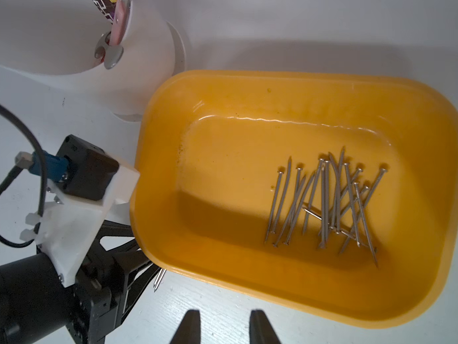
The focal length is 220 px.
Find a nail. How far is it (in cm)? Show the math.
Location: (270, 224)
Edges: (266, 241), (280, 171)
Size in pixels = sqrt((280 - 266)^2 + (241 - 171)^2) = 71 px
True size ≈ 7.0 cm
Distance from the camera = focal length * true size / size in pixels = 220 * 7.0 / 71 = 21.7 cm
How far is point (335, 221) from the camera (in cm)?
21.6
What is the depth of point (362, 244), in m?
0.208
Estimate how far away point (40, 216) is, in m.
0.141
